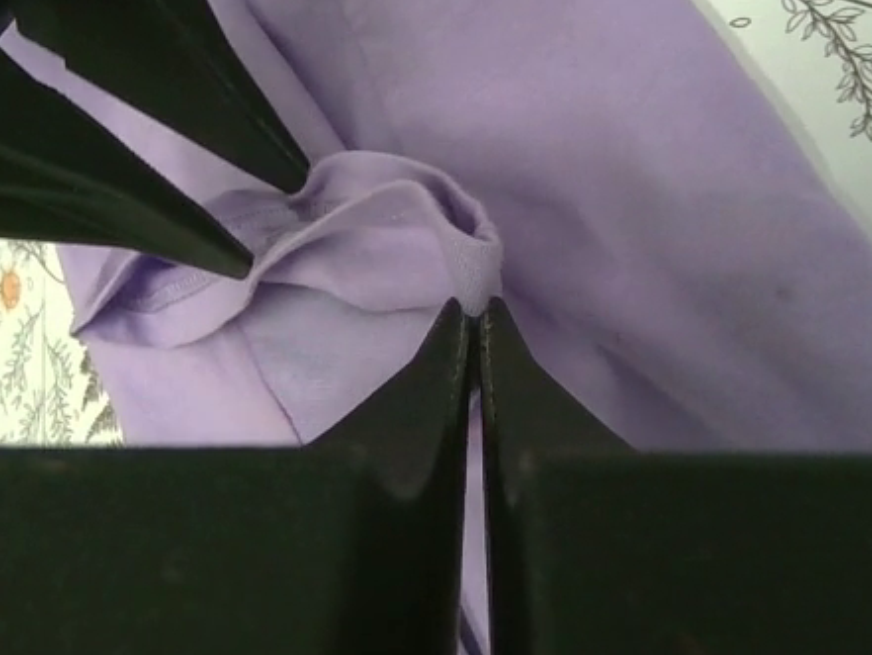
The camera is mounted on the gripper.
Input: How far in the gripper's pointing direction does the cloth at [436, 2] lie beyond the fingertips? Round it.
Output: Approximately 9 centimetres.
Input: Which way must you shift to be aligned with the cloth at [436, 2]: left or right?
Output: Left.
